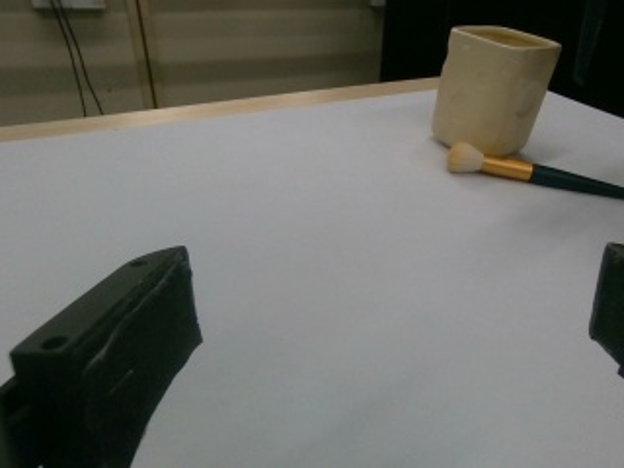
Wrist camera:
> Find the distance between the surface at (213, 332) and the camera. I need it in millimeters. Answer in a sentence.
The surface at (213, 332) has a depth from the camera of 222 millimeters.
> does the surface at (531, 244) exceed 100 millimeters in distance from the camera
Yes.
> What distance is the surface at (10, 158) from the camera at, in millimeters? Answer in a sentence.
The surface at (10, 158) lies at roughly 356 millimeters from the camera.
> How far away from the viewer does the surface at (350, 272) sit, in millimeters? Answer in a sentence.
The distance between the lens and the surface at (350, 272) is 264 millimeters.
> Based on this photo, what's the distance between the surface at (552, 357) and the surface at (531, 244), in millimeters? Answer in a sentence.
Going straight from the surface at (552, 357) to the surface at (531, 244) covers 106 millimeters.
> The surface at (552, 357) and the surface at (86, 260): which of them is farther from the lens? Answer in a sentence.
Depth comparison of the surface at (552, 357) and the surface at (86, 260): the farther is the surface at (86, 260).
